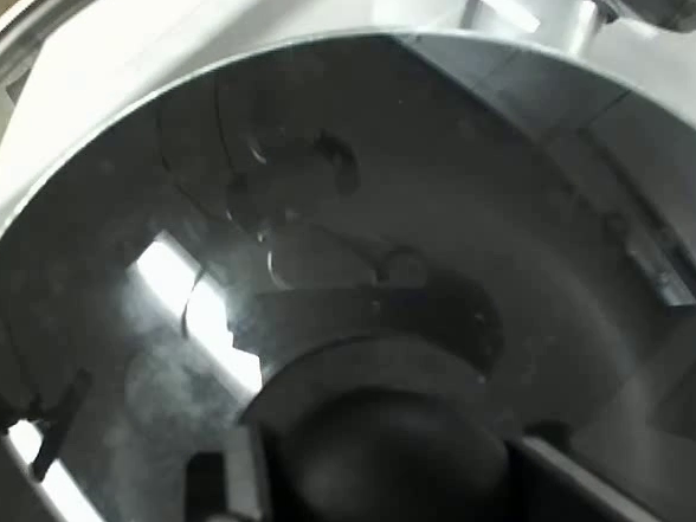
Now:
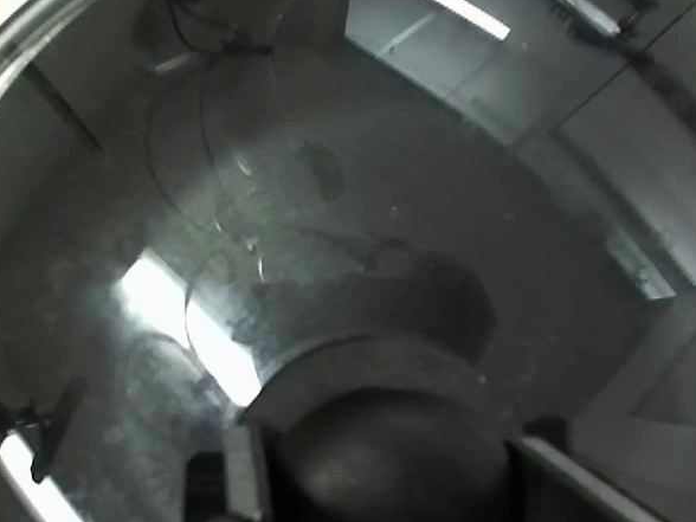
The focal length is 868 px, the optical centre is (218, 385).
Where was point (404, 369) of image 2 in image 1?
moved
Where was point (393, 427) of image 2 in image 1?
moved
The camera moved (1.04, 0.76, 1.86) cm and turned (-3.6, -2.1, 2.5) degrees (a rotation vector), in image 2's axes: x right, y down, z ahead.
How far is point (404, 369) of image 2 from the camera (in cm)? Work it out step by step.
Same point in image 1: it moved, so can't triangulate
Estimated depth: about 17.3 cm
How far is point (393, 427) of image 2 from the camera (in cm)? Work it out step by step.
Same point in image 1: it moved, so can't triangulate
Estimated depth: about 15.8 cm
